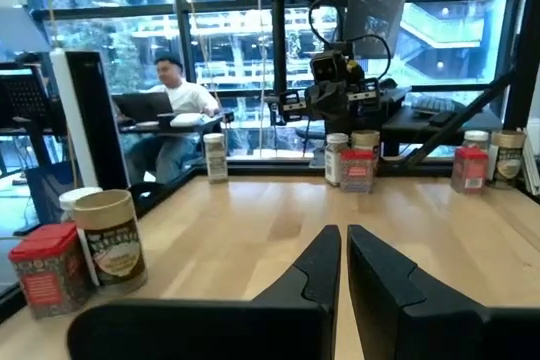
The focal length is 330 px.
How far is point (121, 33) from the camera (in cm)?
316.7
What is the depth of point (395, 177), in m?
0.74
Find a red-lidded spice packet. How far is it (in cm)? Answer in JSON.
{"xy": [47, 256], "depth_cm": 32.3}
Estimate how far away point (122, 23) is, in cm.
314.1
